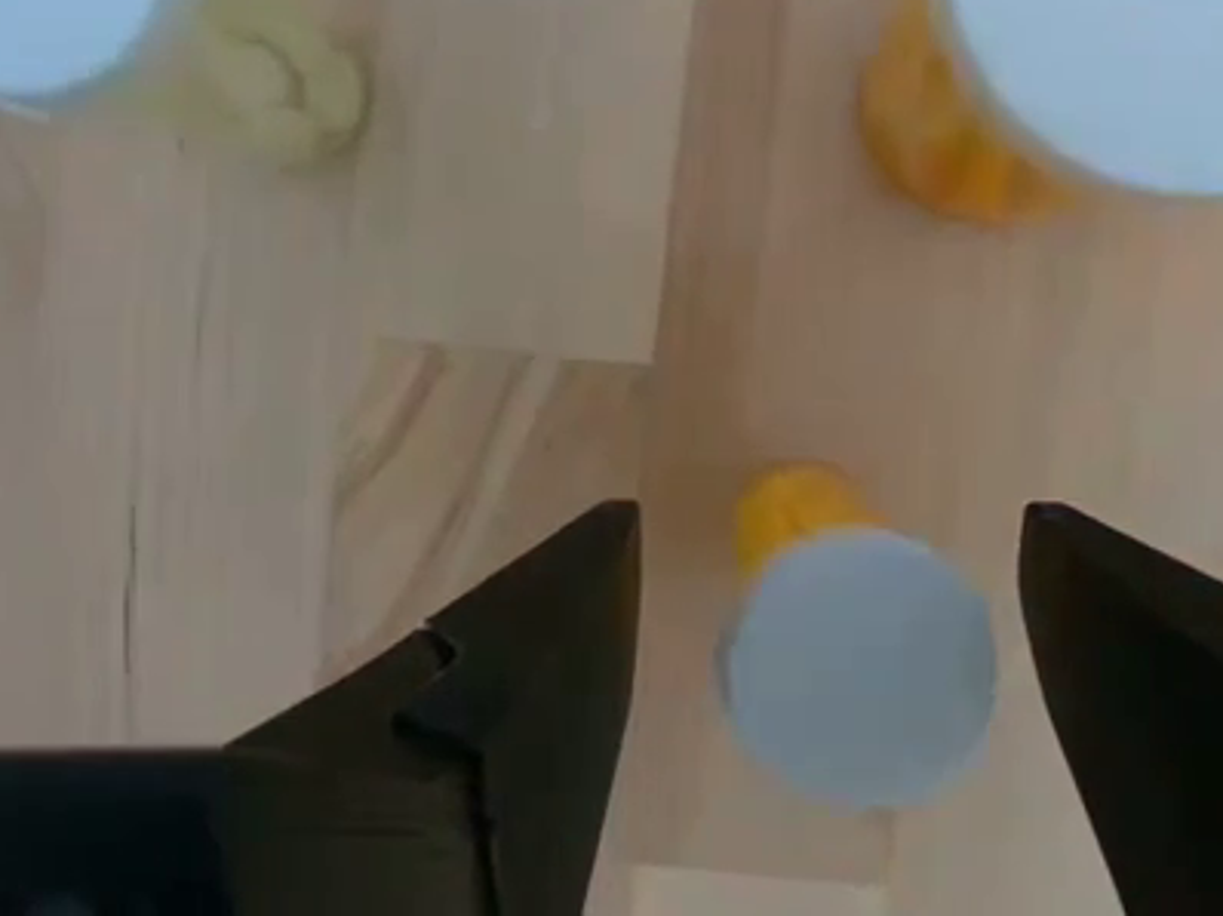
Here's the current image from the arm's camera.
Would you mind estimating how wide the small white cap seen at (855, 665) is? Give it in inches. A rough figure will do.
1 inch
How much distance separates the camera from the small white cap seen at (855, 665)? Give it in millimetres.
94 millimetres
